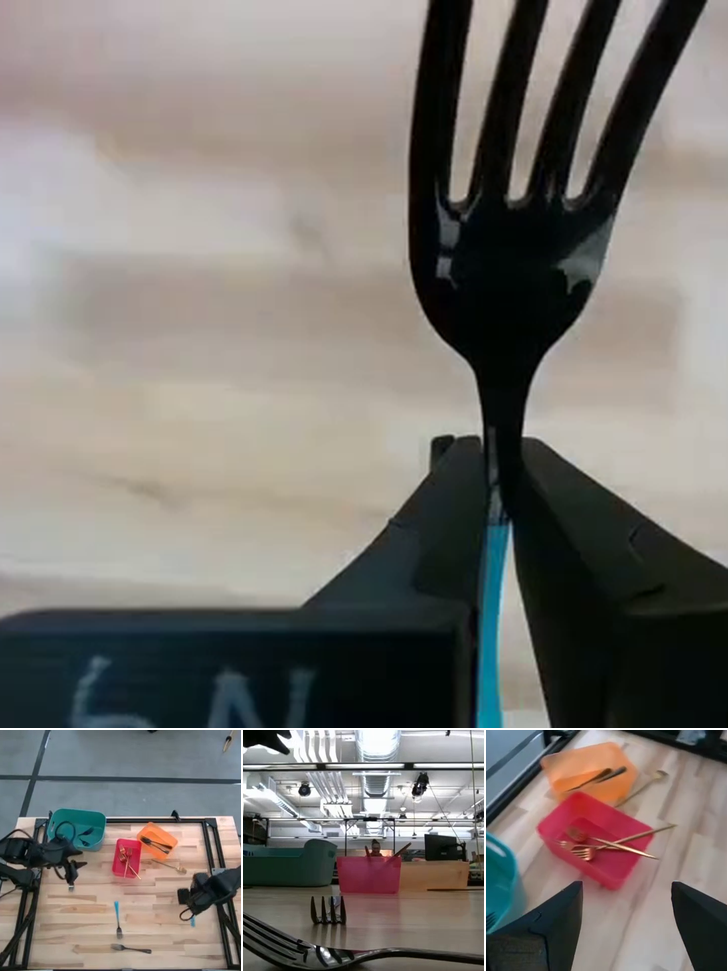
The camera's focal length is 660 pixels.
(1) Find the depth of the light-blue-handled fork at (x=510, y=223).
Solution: 8.6 cm
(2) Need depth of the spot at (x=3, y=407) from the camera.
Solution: 26.1 cm
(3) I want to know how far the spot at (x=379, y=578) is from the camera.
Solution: 6.3 cm
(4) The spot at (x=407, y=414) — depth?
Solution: 23.1 cm
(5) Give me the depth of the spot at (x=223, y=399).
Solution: 24.3 cm
